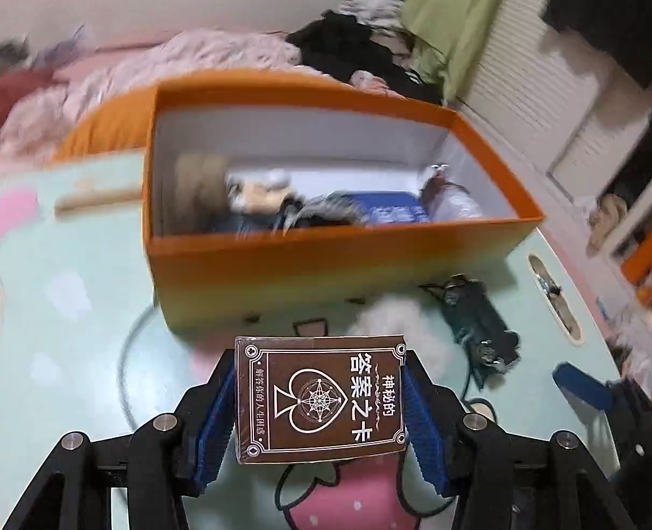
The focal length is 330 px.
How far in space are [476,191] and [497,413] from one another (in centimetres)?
17.1

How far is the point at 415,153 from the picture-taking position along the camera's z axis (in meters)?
0.28

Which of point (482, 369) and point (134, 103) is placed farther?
point (134, 103)

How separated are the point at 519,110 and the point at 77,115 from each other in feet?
4.09

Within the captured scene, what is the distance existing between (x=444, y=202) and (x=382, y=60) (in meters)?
1.04

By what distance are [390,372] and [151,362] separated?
112 millimetres

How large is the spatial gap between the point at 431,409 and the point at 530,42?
46.74 inches

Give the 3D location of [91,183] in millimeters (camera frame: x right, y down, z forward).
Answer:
(-168, -60, 190)

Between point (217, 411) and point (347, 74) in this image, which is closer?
point (217, 411)

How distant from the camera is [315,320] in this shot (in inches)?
7.08

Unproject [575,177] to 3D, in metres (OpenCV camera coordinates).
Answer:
(0.754, -0.270, 0.766)

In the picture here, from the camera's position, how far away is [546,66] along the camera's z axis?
72.3cm

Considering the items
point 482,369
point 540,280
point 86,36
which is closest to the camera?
point 482,369

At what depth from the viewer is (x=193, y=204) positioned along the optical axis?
0.16 metres

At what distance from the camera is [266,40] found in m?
0.83

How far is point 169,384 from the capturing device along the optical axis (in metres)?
0.14

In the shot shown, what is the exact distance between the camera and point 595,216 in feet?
2.29

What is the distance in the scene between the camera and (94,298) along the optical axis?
0.484 feet

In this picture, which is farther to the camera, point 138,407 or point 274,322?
point 274,322

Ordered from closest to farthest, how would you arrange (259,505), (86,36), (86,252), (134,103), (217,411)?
(217,411) < (259,505) < (86,252) < (134,103) < (86,36)

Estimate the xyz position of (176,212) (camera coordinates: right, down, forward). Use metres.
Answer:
(-0.079, -0.028, 0.160)

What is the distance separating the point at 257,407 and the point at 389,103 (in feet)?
0.78

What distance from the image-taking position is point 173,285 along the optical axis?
12.1cm
